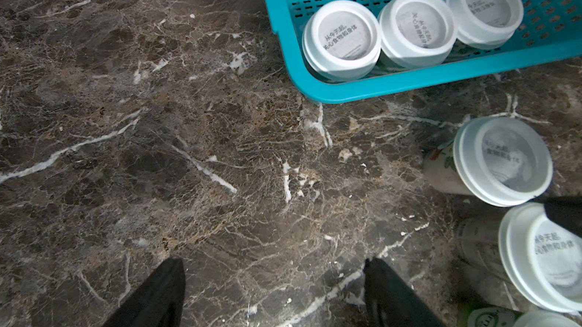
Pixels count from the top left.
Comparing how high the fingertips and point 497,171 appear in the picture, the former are lower.
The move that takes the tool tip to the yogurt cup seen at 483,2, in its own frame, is 0.212m to the right, 0.082m up and 0.215m forward.
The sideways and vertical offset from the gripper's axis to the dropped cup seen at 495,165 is 0.188m to the right and 0.033m down.
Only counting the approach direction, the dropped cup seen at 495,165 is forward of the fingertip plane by 0.112m.
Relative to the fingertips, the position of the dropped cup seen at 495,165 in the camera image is higher.
